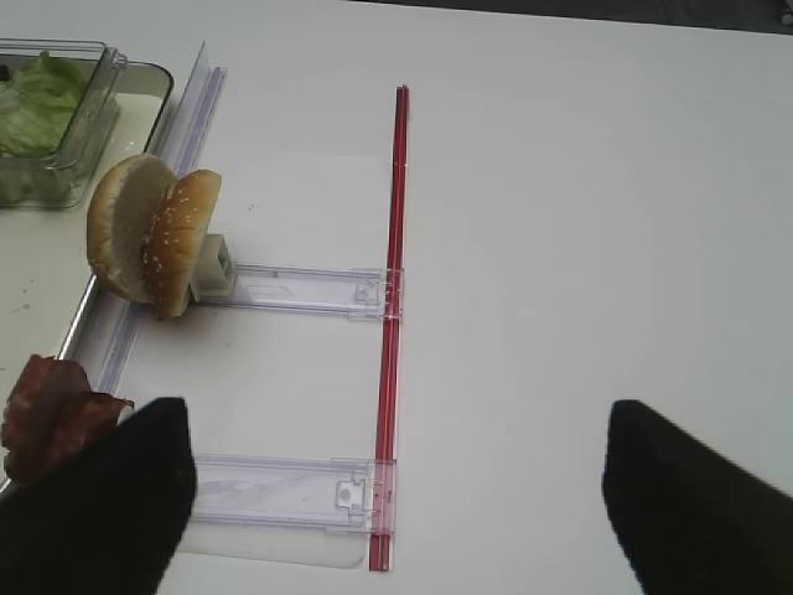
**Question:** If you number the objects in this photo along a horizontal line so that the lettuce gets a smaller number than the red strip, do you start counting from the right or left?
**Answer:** left

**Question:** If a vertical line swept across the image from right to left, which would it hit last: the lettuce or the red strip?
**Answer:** the lettuce

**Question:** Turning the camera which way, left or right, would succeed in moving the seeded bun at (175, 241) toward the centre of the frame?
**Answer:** left

